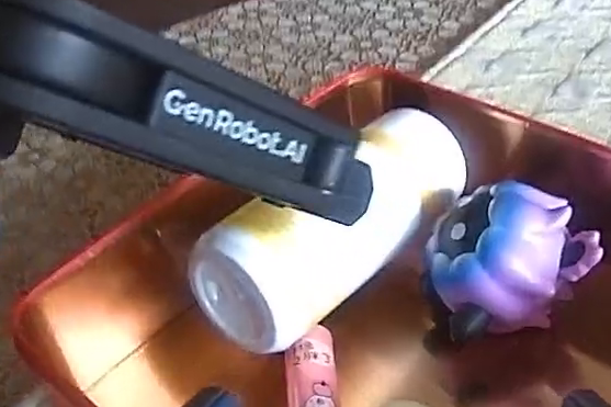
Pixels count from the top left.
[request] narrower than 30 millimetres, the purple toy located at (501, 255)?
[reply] no
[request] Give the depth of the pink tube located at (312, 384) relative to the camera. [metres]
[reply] 0.256 metres, roughly.
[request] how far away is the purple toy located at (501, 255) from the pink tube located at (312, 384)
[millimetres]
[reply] Roughly 73 millimetres in a straight line.
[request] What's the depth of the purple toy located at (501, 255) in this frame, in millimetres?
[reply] It's roughly 258 millimetres from the lens.
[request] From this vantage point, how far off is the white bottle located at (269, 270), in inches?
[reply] The camera is 9.6 inches from the white bottle located at (269, 270).
